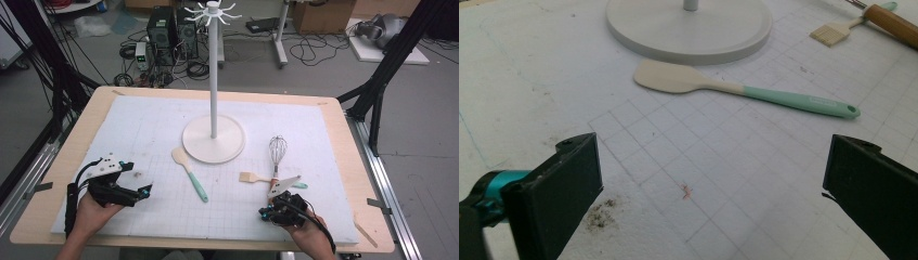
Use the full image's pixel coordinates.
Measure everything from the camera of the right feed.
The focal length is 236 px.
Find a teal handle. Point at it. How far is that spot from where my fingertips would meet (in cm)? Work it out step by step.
Where the fingertips would meet: pixel (708, 145), depth ≈ 11.4 cm
Teal handle: pixel (795, 101), depth ≈ 20.9 cm
Ahead = object depth - fingertip depth = 20.9 - 11.4 = 9.5 cm
Right of the fingertips ≈ 8.6 cm
Down from the fingertips ≈ -3.3 cm
Total distance = √(ahead² + right² + down²) = √(9.5² + 8.6² + (-3.3)²) = 13.2 cm
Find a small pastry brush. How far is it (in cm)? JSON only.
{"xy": [832, 33], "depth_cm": 29.0}
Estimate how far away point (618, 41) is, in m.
0.261
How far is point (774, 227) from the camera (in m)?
0.146
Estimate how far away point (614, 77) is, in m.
0.224
